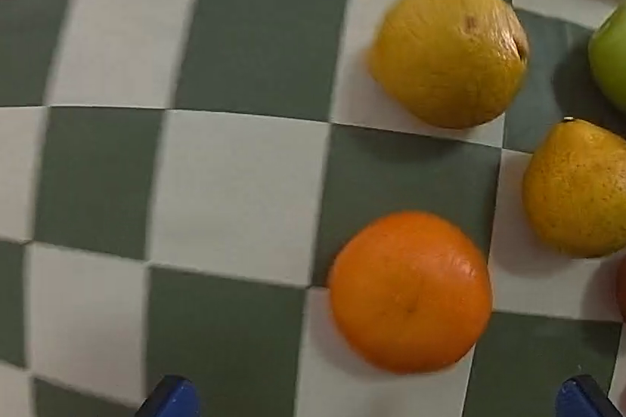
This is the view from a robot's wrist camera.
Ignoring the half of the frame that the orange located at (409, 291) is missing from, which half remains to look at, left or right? right
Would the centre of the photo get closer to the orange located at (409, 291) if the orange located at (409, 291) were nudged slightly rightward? no
